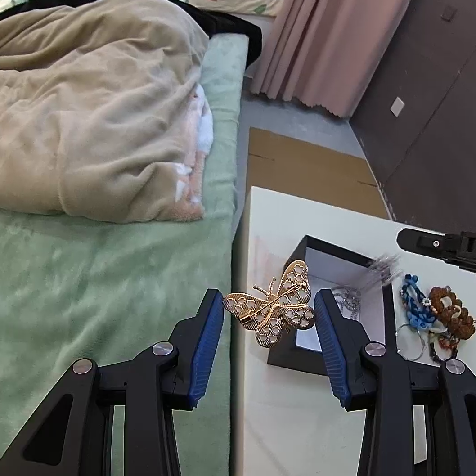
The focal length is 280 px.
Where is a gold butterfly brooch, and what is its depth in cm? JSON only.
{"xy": [274, 310], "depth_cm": 11.5}
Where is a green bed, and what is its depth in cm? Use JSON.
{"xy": [40, 272], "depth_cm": 20.6}
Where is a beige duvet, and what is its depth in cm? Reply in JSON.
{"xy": [63, 114], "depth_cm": 25.2}
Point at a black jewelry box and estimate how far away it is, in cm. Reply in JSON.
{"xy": [288, 355], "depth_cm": 20.5}
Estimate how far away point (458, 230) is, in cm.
82.5
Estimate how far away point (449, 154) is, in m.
0.898
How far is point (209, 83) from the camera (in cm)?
58.3
